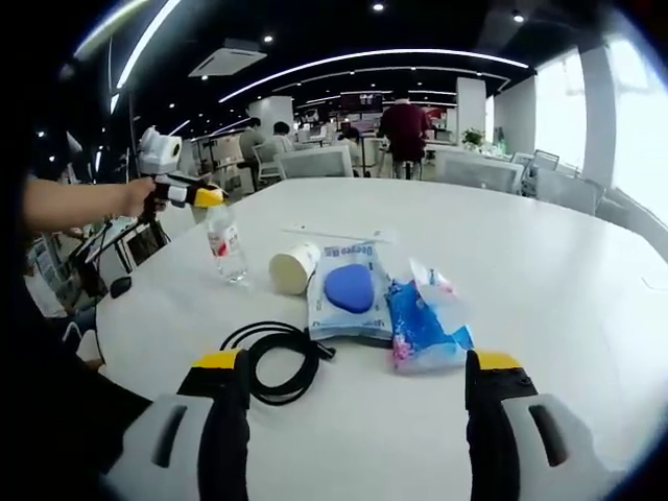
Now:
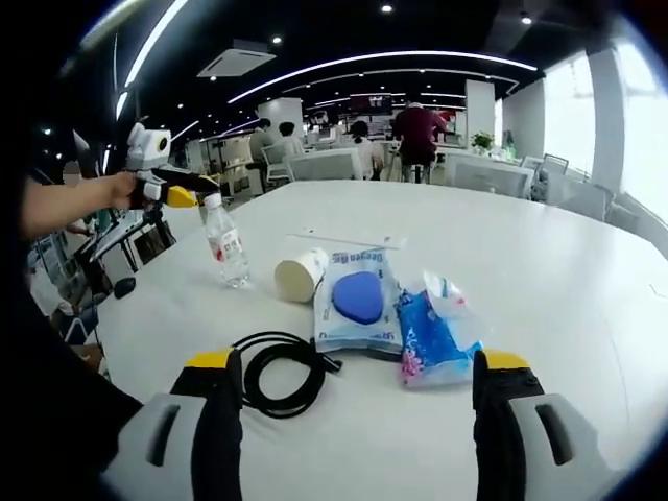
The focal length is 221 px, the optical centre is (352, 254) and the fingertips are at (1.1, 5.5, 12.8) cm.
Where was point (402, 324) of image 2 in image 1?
[392, 312]
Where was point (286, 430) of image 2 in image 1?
[282, 416]
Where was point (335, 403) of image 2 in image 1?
[329, 388]
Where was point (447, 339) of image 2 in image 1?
[434, 325]
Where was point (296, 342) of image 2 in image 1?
[291, 331]
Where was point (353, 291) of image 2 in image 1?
[344, 282]
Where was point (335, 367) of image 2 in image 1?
[329, 354]
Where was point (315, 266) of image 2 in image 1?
[308, 259]
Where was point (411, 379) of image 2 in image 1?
[401, 363]
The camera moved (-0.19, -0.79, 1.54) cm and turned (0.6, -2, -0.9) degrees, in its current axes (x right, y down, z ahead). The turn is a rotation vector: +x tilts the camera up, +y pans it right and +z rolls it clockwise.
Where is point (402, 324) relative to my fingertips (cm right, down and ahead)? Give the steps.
Match in image 1: (392, 312)
Lens distortion: small
With the camera's turn undone = (392, 312) rotated by (-0.6, 2, 0.9) degrees = (399, 316)
Disparity in y = 316 - 324 = -8 px, too small to triangulate
Estimated depth ≈ 26.1 cm
Right of the camera ≈ 6.2 cm
Down from the camera ≈ 8.7 cm
Offset = (right, down, depth) - fingertips = (6.2, 8.7, 26.1) - (1.1, 5.5, 12.8) = (5.1, 3.2, 13.3) cm
Between the fingers? no
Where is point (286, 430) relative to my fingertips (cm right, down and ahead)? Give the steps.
Match in image 1: (282, 416)
Lens distortion: too large to triangulate
Estimated depth ≈ 17.0 cm
Right of the camera ≈ -7.0 cm
Down from the camera ≈ 18.6 cm
Offset = (right, down, depth) - fingertips = (-7.0, 18.6, 17.0) - (1.1, 5.5, 12.8) = (-8.1, 13.1, 4.2) cm
Between the fingers? no
